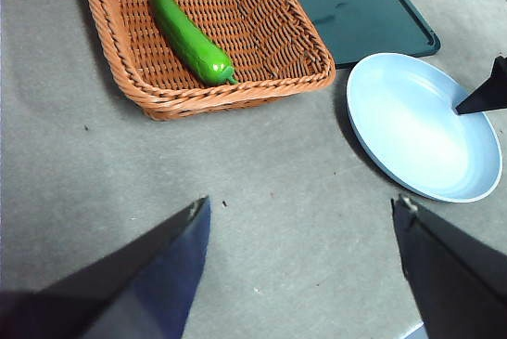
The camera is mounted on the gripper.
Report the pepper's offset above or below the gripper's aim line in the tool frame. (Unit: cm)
1.1cm up relative to the gripper axis.
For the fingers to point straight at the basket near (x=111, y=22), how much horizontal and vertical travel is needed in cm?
Jog 14.6cm left and 3.1cm up.
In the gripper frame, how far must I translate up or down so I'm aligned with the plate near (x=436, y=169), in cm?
Move 13.8cm down.
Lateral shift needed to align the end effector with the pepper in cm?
Roughly 9.9cm left.
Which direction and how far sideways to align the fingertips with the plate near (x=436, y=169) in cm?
14.6cm right, roughly.
